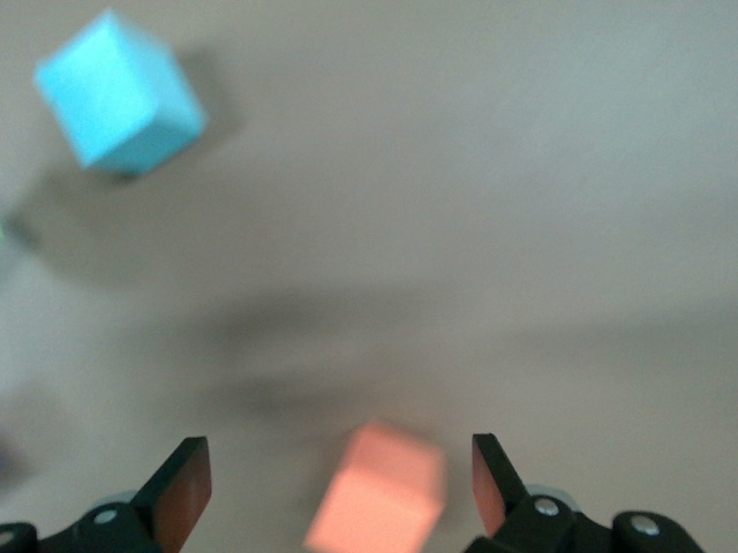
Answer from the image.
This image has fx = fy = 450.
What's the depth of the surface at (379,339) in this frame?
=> ~319 mm
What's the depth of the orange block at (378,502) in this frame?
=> ~267 mm
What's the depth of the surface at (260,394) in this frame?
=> ~341 mm
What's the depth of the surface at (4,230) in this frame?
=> ~353 mm
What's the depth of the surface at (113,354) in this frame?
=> ~355 mm
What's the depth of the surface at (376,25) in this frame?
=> ~288 mm
